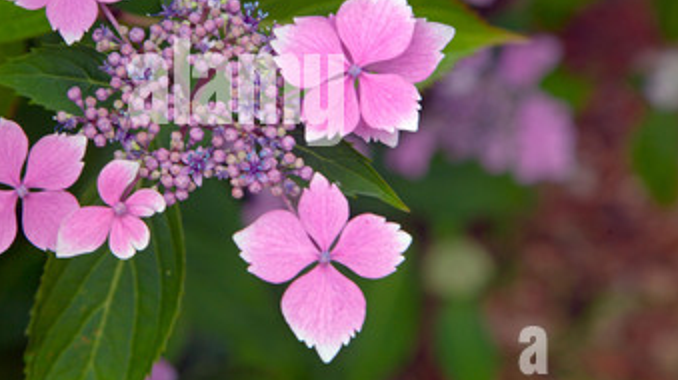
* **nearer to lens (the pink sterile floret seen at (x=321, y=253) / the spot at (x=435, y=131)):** pink sterile floret seen at (x=321, y=253)
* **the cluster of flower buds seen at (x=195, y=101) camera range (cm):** 24.4
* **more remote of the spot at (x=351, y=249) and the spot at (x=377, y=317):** spot at (x=377, y=317)
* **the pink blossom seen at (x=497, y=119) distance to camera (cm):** 46.9
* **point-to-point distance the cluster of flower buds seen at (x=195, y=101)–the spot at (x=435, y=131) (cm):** 24.5
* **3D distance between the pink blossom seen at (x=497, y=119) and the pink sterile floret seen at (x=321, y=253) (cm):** 24.0
